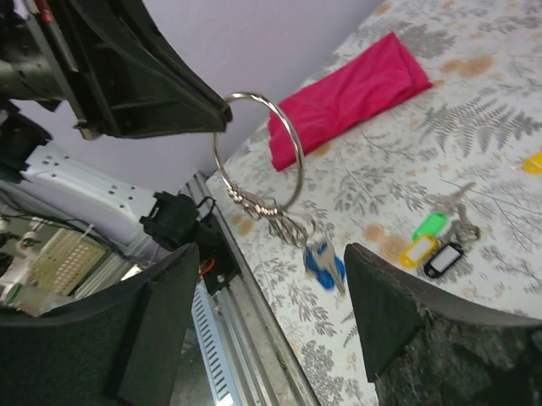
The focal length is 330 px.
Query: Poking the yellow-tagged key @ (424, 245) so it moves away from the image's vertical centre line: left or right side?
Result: left
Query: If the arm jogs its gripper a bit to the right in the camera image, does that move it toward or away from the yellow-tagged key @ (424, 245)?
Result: toward
